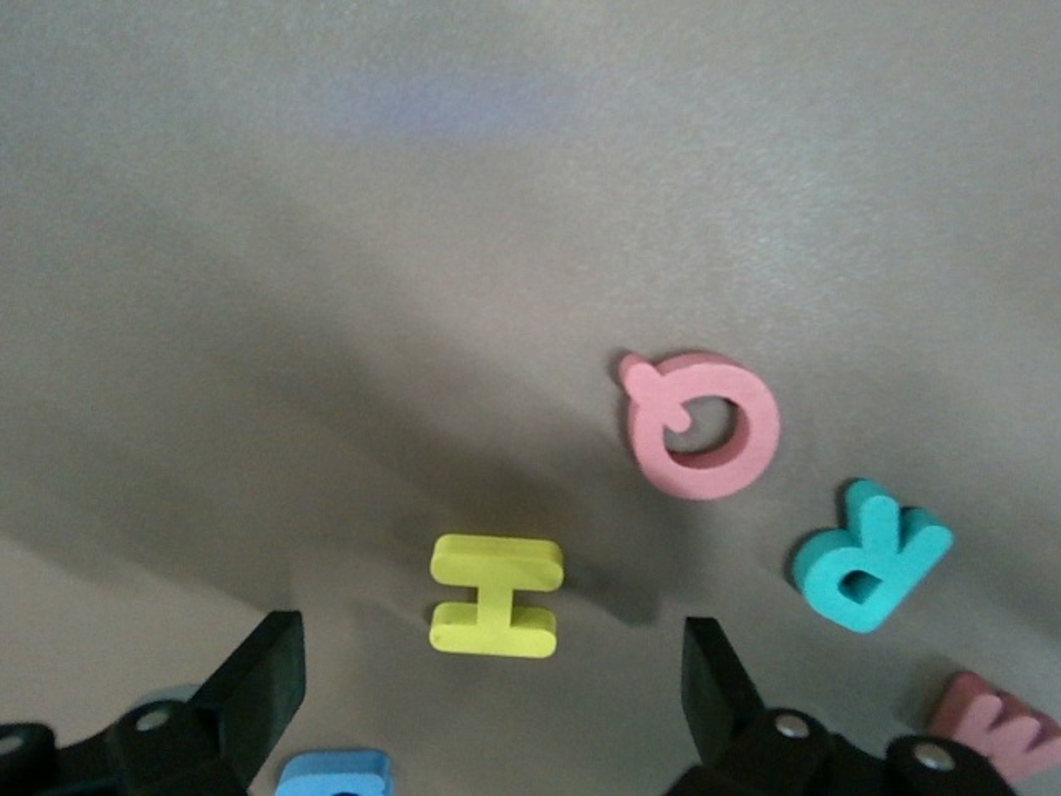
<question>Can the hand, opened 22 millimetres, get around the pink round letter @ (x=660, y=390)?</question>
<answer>no</answer>
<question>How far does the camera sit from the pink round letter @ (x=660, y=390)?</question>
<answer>137 millimetres.</answer>
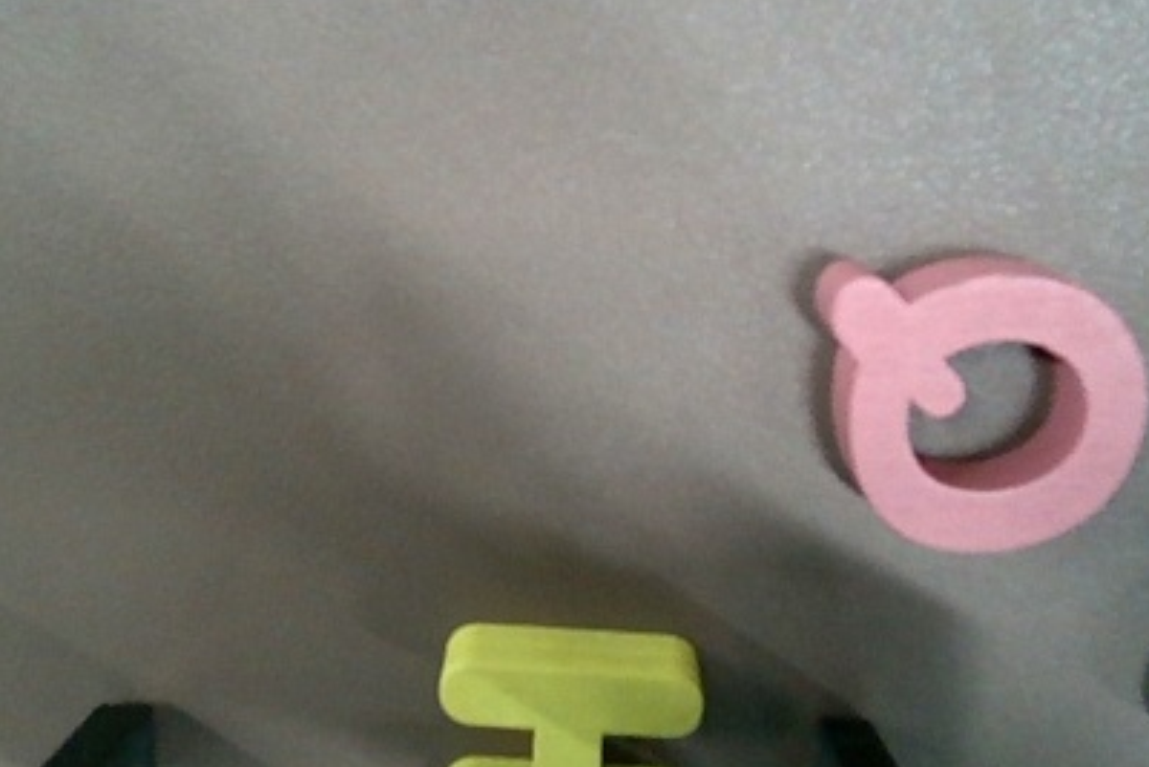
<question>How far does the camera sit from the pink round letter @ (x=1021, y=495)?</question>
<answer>122 millimetres.</answer>
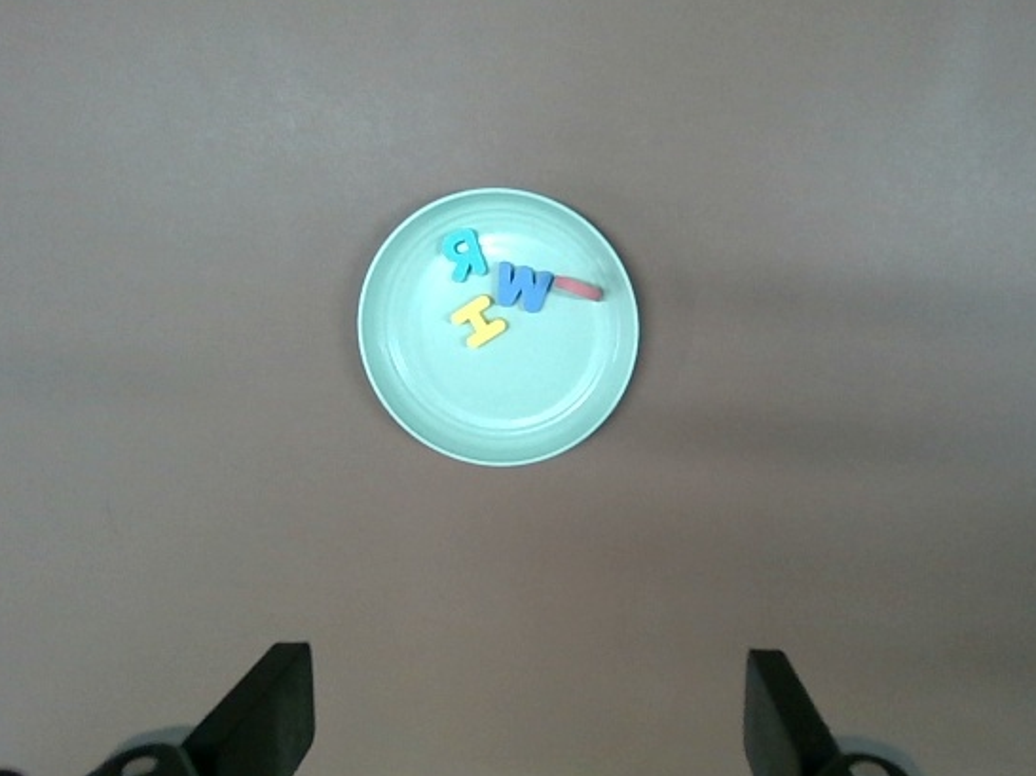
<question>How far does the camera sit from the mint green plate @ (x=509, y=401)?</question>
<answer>556 millimetres.</answer>
